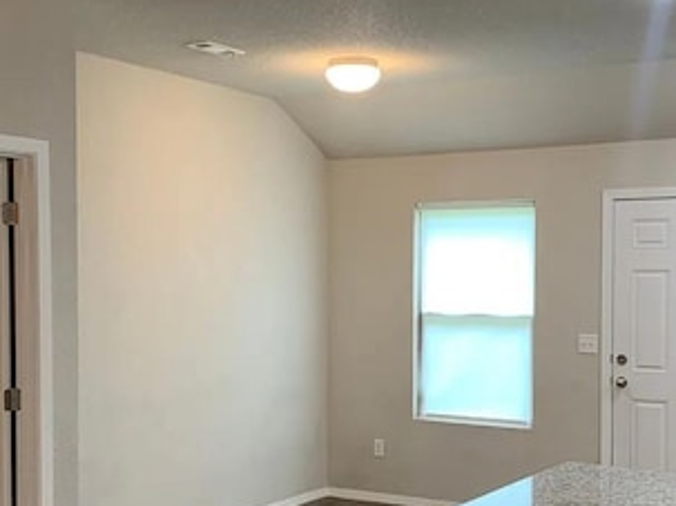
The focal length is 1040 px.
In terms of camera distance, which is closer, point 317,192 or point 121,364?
point 121,364

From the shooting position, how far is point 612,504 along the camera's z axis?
315 centimetres

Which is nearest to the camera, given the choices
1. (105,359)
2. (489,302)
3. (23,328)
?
(23,328)

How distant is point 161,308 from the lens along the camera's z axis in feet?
19.7

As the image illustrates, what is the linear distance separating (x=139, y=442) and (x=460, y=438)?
2.32m

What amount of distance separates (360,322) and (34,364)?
11.9 ft

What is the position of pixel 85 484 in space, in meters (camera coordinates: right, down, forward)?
(-1.33, 1.23, 5.43)

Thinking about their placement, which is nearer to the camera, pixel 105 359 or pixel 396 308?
pixel 105 359

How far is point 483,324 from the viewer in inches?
278

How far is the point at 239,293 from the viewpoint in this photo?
6.66m

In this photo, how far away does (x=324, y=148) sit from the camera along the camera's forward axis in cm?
749

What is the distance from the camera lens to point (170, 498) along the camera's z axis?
19.8 ft

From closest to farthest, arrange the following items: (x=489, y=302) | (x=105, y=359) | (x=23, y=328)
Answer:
(x=23, y=328) < (x=105, y=359) < (x=489, y=302)

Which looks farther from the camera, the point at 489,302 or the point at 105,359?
the point at 489,302

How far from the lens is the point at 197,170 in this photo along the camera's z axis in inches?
247

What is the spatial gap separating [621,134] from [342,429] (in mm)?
2874

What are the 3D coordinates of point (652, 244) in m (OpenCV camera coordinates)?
(1.95, -0.05, 6.39)

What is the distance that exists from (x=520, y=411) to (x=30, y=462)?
3.72 meters

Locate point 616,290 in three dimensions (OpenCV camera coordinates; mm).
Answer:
(1763, 243, 6509)

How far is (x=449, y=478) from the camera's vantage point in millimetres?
7062

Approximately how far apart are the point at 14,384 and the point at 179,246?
6.84ft

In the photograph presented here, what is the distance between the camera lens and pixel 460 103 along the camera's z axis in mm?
6521

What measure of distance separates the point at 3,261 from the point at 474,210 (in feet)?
12.2
